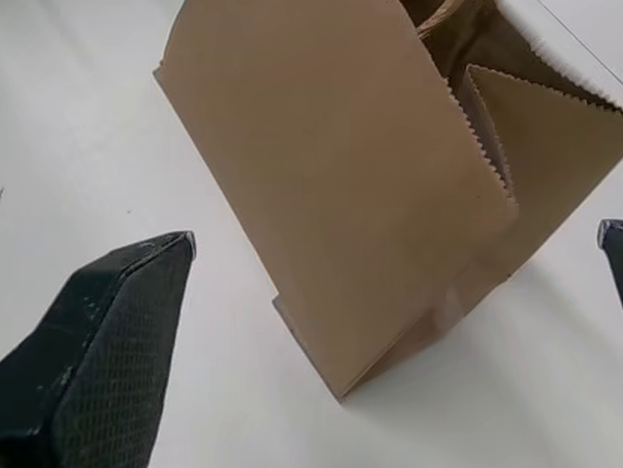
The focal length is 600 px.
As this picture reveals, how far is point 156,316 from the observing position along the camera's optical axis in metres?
0.087

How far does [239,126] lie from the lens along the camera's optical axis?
263 millimetres

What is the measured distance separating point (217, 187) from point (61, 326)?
232mm

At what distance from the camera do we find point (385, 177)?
0.603 ft

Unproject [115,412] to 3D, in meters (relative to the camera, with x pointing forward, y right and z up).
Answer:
(0.074, -0.023, -0.021)

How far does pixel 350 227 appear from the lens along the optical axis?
0.674 feet

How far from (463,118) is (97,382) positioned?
0.119 m

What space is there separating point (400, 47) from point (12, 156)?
21.6 centimetres

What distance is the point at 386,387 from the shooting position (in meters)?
0.257

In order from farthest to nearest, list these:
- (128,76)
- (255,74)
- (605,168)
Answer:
1. (128,76)
2. (255,74)
3. (605,168)

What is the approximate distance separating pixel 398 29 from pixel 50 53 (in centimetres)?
23.0

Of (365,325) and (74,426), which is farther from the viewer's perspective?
(365,325)

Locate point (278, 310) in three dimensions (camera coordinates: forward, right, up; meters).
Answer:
(0.272, -0.015, -0.034)

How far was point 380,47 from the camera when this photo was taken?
17.8 centimetres

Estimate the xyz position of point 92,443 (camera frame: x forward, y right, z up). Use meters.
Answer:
(0.068, -0.024, -0.023)

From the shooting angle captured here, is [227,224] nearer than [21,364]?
No

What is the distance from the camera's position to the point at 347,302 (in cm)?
22.2

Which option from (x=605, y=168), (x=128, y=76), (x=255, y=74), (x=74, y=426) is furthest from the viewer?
(x=128, y=76)

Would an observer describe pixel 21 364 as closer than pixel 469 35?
Yes

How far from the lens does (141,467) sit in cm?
8.2

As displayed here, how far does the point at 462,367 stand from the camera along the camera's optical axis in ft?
0.850

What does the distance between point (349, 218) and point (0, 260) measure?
0.559 ft

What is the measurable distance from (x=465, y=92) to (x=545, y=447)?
158 millimetres
